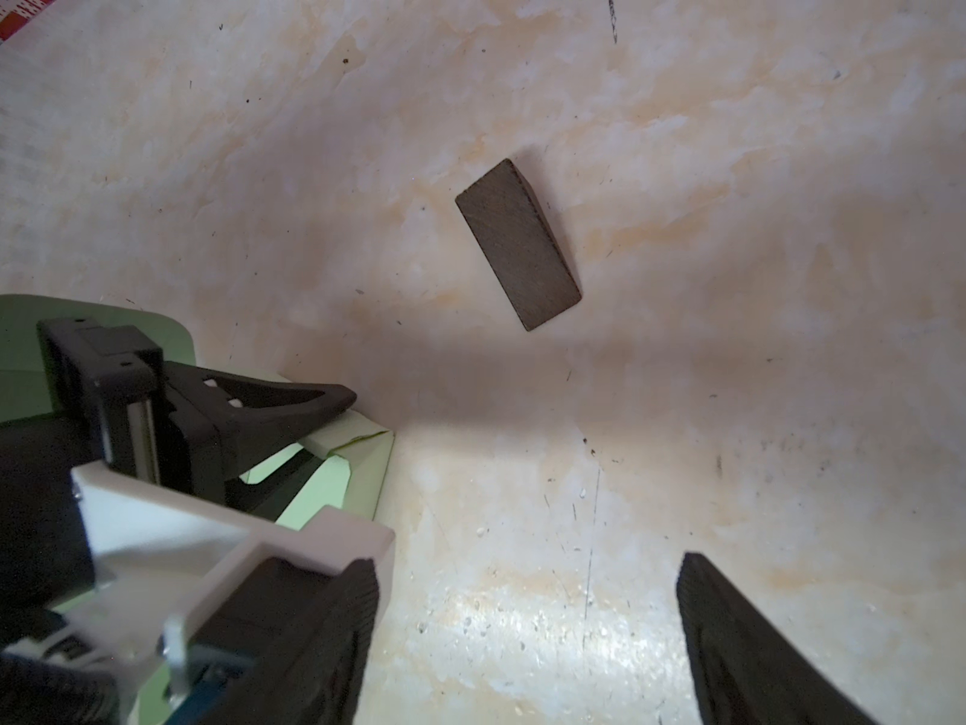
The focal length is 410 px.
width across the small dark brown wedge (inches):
1.2
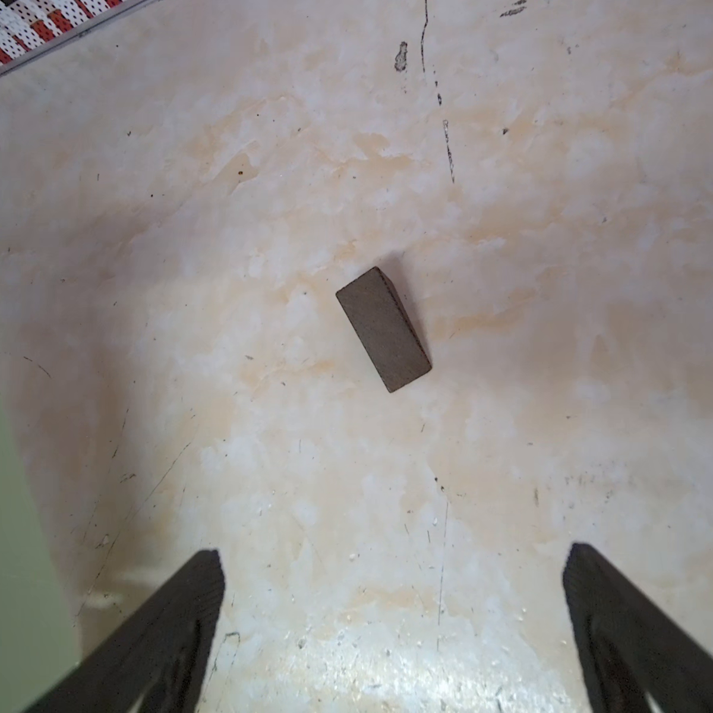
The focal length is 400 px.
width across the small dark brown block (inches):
1.2
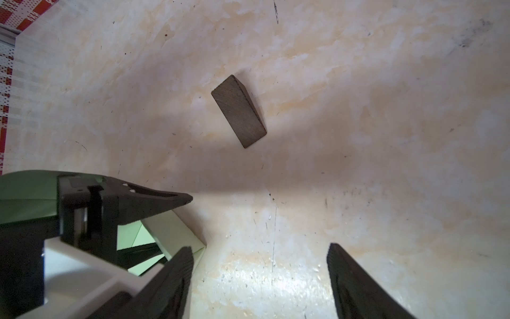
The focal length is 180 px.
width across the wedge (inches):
1.2
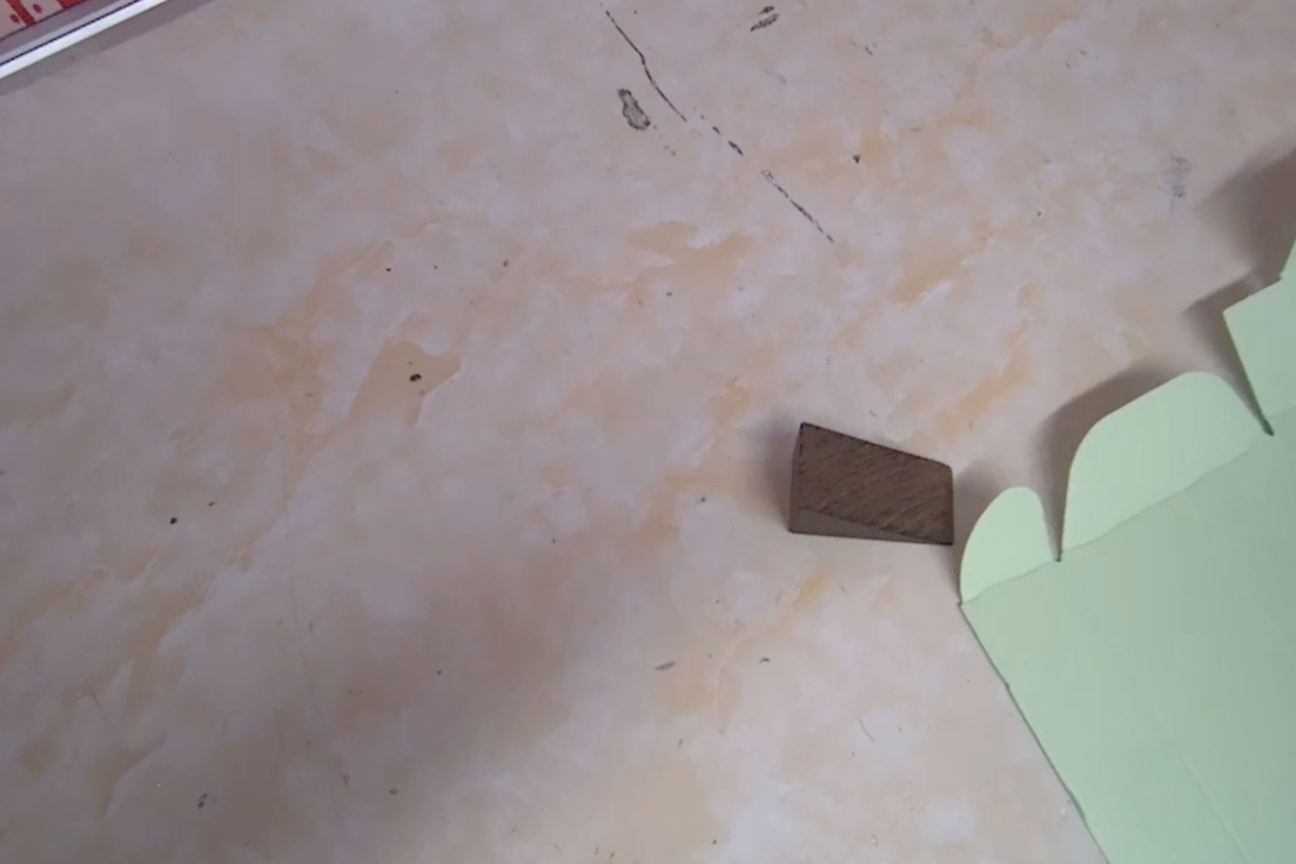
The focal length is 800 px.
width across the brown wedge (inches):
1.3
